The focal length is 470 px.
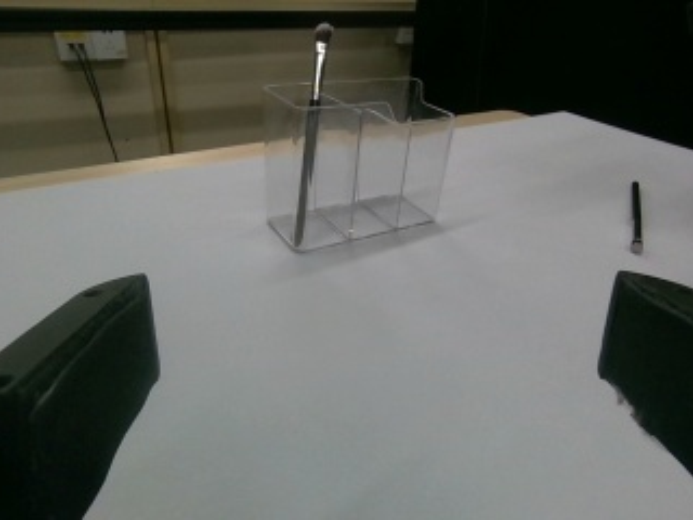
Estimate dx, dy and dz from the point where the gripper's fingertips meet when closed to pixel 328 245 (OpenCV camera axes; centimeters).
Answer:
(-2.0, -1.8, 22.2)

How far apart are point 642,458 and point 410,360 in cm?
10.9

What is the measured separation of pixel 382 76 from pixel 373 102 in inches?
64.54

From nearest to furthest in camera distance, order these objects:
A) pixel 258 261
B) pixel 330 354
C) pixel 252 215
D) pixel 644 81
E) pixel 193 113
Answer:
pixel 330 354
pixel 258 261
pixel 252 215
pixel 644 81
pixel 193 113

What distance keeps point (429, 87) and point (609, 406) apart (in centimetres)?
142.0

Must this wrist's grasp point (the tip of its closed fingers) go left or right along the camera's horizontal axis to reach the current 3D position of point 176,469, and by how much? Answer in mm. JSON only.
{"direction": "left", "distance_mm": 74}

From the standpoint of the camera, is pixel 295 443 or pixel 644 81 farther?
pixel 644 81

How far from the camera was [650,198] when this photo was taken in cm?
45.5

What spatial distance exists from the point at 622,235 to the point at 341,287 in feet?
0.813

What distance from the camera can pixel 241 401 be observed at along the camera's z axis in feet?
0.706

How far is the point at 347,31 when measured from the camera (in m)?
1.681

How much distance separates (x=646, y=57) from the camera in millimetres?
1079

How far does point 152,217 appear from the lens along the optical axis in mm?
357

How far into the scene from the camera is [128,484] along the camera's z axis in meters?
0.178

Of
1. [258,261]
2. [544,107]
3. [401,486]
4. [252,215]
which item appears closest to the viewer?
[401,486]

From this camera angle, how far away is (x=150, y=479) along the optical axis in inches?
7.07

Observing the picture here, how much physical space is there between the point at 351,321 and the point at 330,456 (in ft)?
0.290

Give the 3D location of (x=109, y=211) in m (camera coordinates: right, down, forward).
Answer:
(-0.186, -0.038, 0.361)

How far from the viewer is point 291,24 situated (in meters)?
1.149

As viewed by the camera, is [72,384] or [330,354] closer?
[72,384]

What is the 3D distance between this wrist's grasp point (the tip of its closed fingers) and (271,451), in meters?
0.115

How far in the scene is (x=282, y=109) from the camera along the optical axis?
29.7 centimetres

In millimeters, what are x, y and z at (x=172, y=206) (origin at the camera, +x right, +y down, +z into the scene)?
(-141, -43, 375)

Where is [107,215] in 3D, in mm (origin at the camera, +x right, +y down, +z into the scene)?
(-185, -34, 356)

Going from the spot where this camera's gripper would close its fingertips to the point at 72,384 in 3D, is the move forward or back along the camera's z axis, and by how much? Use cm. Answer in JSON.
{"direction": "back", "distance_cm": 5.0}

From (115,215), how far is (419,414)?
0.903ft

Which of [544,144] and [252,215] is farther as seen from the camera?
[544,144]
